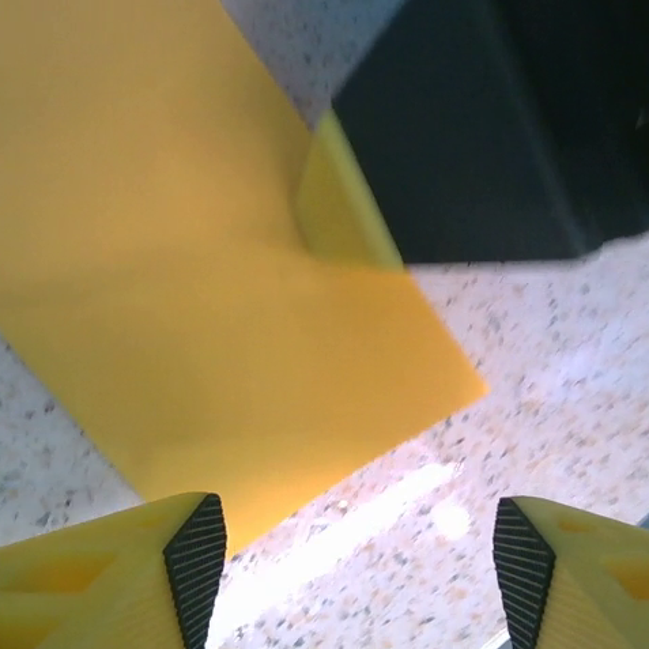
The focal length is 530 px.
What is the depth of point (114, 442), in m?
0.150
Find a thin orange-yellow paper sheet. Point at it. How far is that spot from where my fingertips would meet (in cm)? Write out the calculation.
Where the fingertips would meet: at (359, 520), depth ≈ 9.3 cm
Thin orange-yellow paper sheet: at (112, 148), depth ≈ 15.5 cm
Forward = object depth − fingertip depth = 15.5 − 9.3 = 6.2 cm
Right of the fingertips ≈ -7.2 cm
Down from the fingertips ≈ -8.6 cm
Distance = √(forward² + right² + down²) = √(6.2² + (-7.2)² + (-8.6)²) = 12.8 cm
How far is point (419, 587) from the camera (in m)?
0.180
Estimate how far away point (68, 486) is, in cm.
14.5
